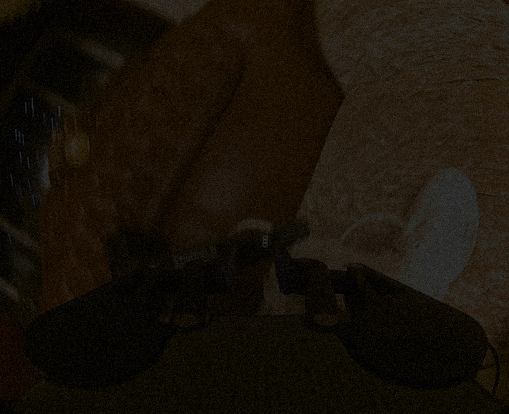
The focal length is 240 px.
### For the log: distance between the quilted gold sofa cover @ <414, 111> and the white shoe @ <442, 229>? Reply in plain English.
My estimate is 31.6 cm.

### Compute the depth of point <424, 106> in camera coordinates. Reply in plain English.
Estimated at 38.5 cm.

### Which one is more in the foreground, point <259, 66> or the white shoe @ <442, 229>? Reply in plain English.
Should be the white shoe @ <442, 229>.

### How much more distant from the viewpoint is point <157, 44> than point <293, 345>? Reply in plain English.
Roughly 64.0 cm.

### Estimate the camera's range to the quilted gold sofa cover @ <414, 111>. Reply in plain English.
I'd estimate 40.7 cm.

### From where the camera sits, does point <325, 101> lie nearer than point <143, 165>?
No

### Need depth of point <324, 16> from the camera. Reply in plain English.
The depth is 56.2 cm.

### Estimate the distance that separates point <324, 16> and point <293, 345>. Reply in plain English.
About 84.3 cm, straight-line.

